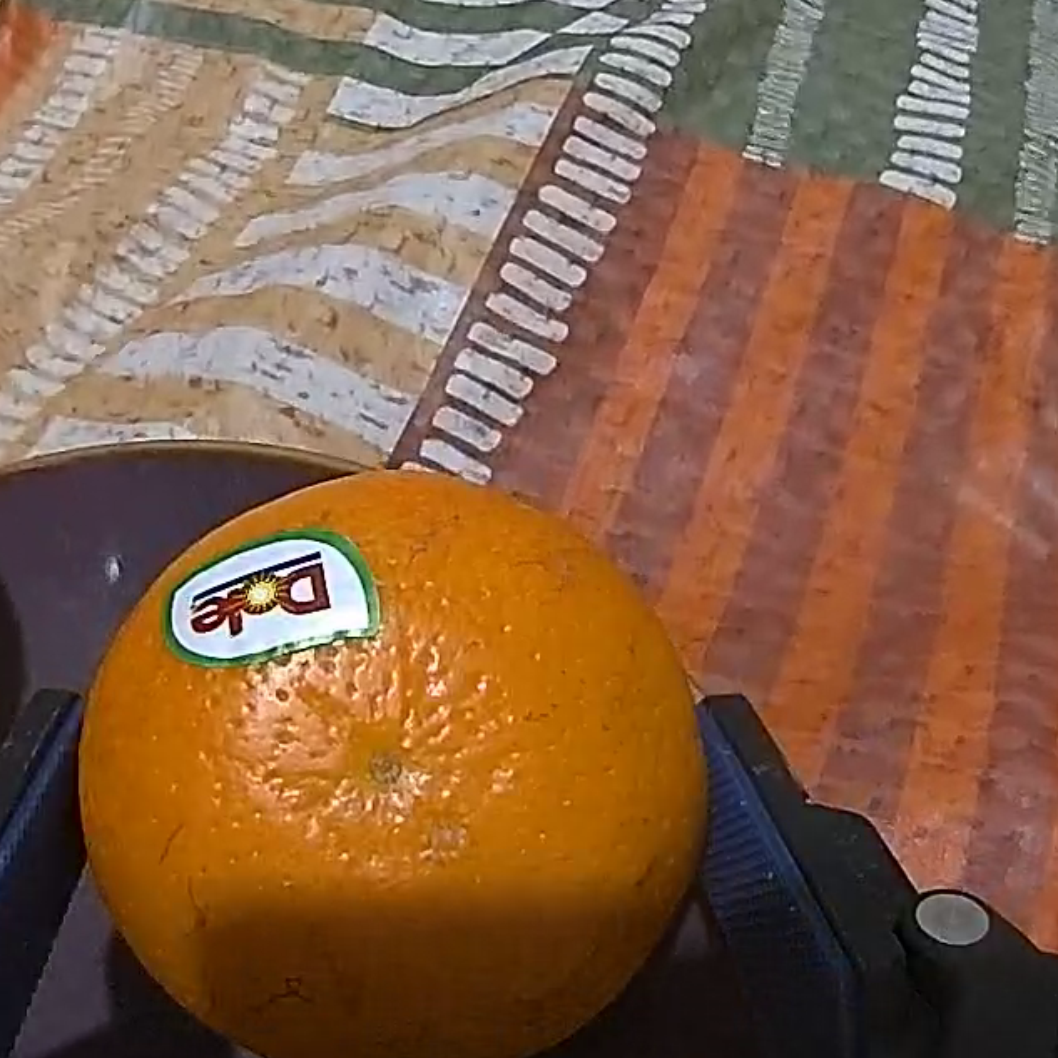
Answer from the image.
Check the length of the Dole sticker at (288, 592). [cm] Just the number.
2.0

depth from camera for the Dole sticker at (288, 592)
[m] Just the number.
0.095

